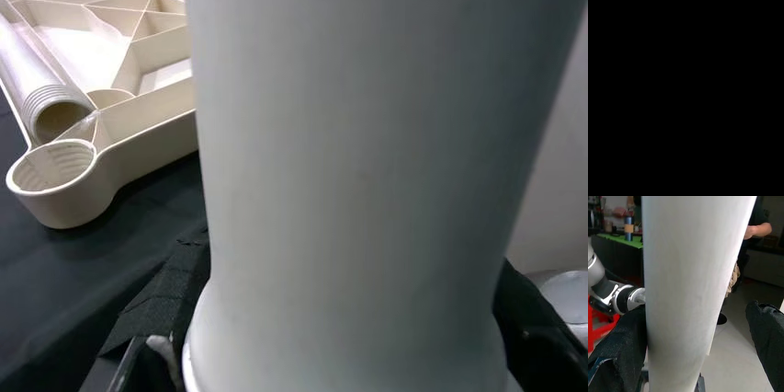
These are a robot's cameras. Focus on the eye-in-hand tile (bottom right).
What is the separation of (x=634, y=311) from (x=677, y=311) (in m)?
0.034

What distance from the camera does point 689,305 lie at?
6.1 cm

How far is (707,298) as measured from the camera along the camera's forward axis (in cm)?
6.2

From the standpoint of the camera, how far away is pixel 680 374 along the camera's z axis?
0.292 ft

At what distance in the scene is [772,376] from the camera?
73 mm

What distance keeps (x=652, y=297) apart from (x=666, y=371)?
0.046 meters

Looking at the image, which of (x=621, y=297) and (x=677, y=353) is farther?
(x=621, y=297)

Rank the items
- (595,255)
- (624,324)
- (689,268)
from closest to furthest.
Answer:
(689,268), (624,324), (595,255)

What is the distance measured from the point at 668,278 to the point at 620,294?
0.302 meters

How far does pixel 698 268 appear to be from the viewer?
2.13 inches

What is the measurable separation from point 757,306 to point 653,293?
0.058 m

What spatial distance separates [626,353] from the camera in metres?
0.064

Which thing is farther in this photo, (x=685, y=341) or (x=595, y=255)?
(x=595, y=255)

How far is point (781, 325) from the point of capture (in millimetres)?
69

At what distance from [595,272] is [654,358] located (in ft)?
0.923

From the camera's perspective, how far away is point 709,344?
0.288 feet

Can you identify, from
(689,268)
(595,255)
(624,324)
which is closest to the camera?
(689,268)

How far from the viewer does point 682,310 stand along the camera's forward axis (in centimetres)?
6.3

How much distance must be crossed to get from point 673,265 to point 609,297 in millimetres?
320

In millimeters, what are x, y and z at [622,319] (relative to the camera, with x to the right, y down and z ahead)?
(-32, 13, 83)

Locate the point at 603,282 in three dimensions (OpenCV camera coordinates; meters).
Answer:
(-0.167, -0.024, 0.332)

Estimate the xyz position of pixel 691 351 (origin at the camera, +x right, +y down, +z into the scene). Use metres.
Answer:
(0.003, 0.027, 0.078)

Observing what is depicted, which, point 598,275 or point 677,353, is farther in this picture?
point 598,275
